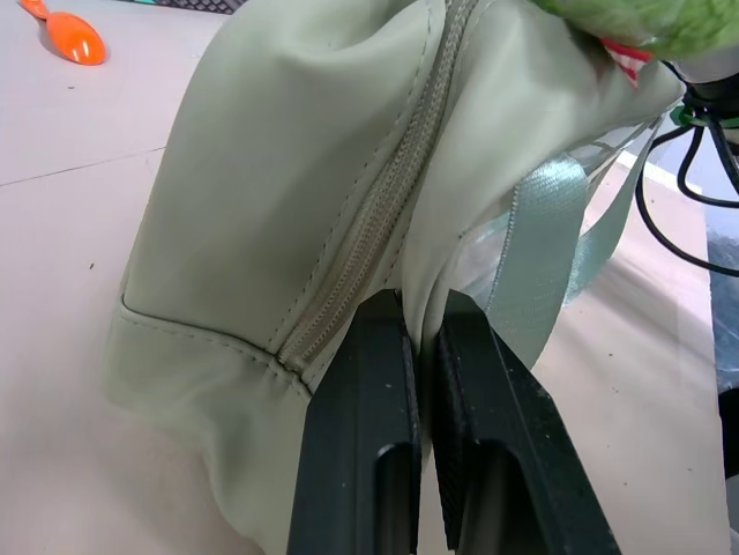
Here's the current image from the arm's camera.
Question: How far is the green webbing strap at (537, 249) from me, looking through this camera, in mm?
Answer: 101

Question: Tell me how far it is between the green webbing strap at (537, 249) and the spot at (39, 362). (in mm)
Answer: 182

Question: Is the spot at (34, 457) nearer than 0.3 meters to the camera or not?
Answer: Yes

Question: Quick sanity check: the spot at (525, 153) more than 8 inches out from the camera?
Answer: No

